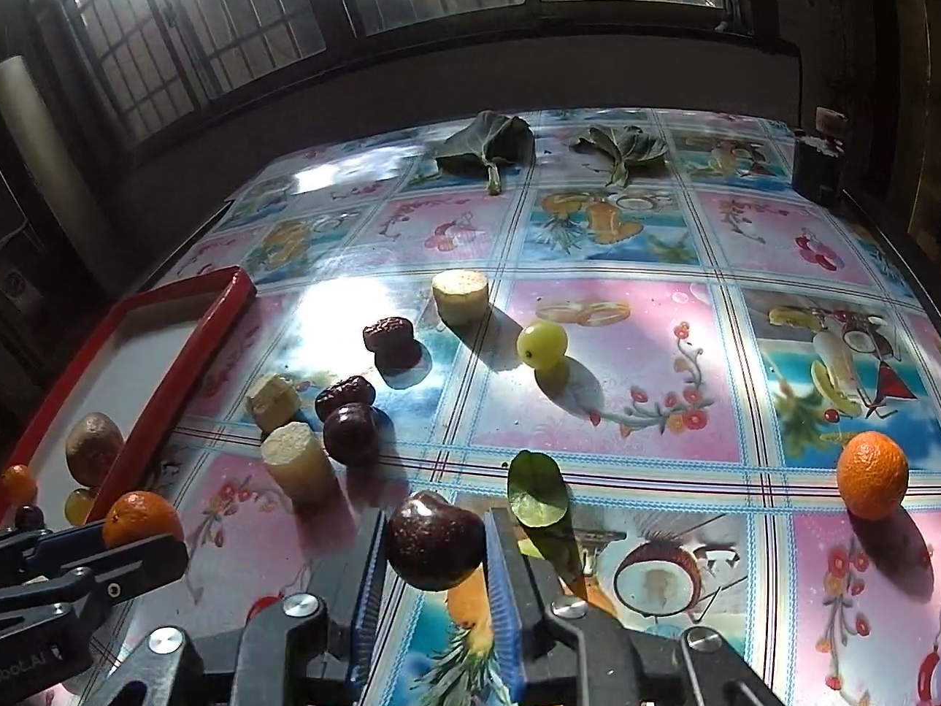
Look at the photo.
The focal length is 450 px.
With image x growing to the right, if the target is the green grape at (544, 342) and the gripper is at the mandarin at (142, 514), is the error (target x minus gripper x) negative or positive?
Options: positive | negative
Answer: positive
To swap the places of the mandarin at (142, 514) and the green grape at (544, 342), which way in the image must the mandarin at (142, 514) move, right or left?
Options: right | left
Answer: right
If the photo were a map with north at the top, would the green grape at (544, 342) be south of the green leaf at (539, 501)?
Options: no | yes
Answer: no
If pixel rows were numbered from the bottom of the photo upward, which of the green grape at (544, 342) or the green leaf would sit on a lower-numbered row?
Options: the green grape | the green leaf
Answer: the green leaf
